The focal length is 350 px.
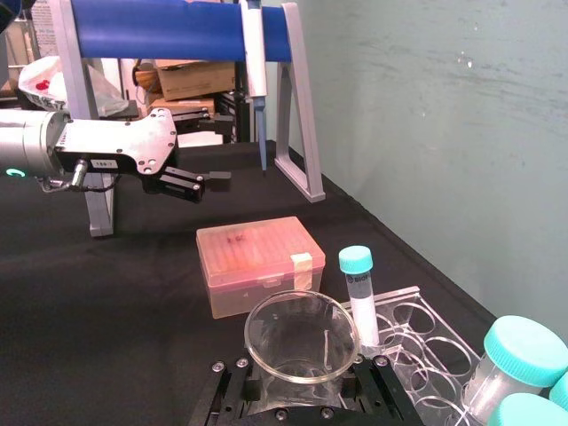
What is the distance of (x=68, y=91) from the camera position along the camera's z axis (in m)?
0.39

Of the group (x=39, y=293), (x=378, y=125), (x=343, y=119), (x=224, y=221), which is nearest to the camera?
(x=39, y=293)

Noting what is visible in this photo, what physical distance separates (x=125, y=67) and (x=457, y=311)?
8.081 feet

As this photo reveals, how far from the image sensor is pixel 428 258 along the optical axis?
79.8cm

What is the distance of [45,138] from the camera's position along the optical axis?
0.28 m

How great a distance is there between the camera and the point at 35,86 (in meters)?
1.08

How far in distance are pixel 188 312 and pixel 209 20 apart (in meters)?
0.34

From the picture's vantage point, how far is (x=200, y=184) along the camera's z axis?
287 millimetres

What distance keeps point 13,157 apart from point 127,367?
194mm

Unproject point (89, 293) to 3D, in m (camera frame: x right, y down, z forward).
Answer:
(-0.198, 0.081, 0.354)

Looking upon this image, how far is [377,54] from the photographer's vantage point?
2.748 ft

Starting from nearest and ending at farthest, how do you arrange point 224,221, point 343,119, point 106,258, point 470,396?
point 470,396
point 106,258
point 224,221
point 343,119

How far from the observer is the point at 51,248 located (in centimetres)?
41.5

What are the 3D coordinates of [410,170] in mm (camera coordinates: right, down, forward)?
(293, -98, 800)

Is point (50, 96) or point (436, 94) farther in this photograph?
point (50, 96)

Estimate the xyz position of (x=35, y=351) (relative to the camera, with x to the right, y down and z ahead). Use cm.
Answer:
(-21.0, 11.7, 29.4)

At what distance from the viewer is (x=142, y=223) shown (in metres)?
0.47

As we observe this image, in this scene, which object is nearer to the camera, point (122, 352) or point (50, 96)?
point (122, 352)

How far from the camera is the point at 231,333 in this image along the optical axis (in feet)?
1.05

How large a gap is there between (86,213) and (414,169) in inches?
25.77

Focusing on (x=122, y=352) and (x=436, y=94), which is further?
(x=436, y=94)

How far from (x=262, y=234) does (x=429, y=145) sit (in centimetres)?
52.2

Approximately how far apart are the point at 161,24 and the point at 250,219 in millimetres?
265
